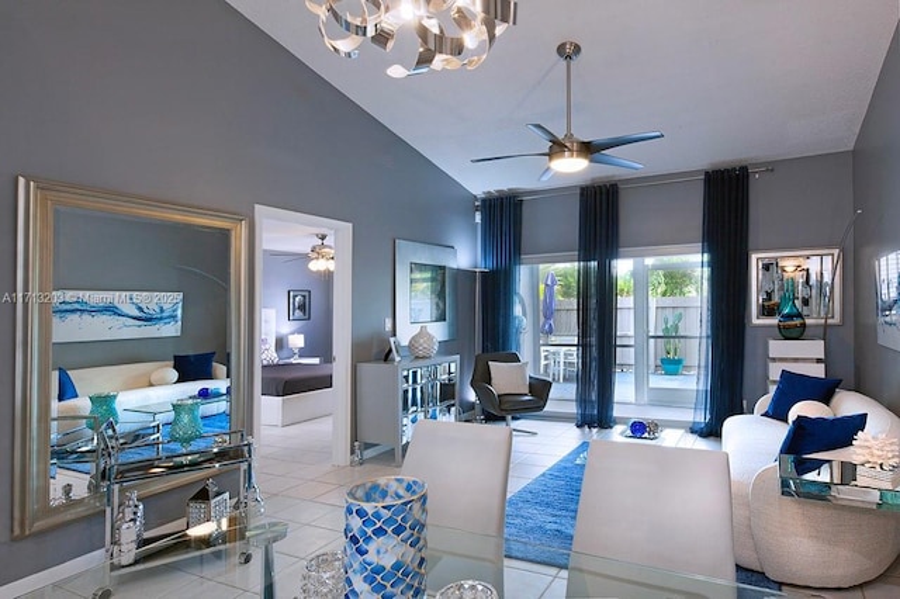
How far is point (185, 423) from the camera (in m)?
3.529
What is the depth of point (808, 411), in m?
3.855
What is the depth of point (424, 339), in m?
5.516
